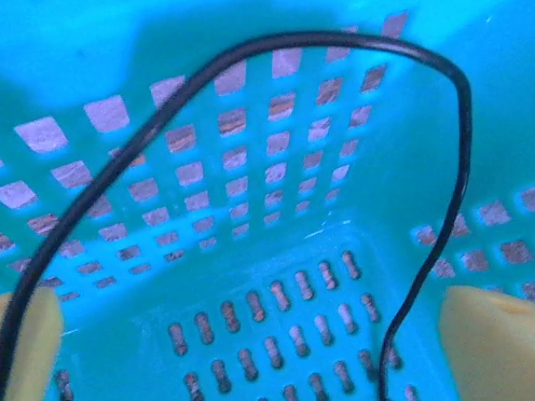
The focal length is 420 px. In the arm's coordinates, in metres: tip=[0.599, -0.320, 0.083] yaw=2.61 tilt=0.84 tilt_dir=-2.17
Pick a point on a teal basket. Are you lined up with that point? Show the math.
Teal basket: pixel (238, 274)
Going straight down, the gripper lands at: (236, 315)
Offset right in the image ≈ 0.000 m
Offset up in the image ≈ 0.012 m
Image right, in the arm's axes = (cos(yaw), sin(yaw)) = (cos(2.61), sin(2.61)) = (-0.862, 0.507)
Image up, in the arm's axes = (-sin(yaw), cos(yaw)) = (-0.507, -0.862)
Move = offset right × image right + offset up × image up = 0.000 × (-0.862, 0.507) + 0.012 × (-0.507, -0.862) = (-0.006, -0.010) m
Target = tip + move = (0.599, -0.320) + (-0.006, -0.010) = (0.593, -0.330) m
Distance to move = √((-0.006)² + (-0.010)²) = 0.012 m
Lined up (within 0.02 m)? 0.012 < 0.02, so yes
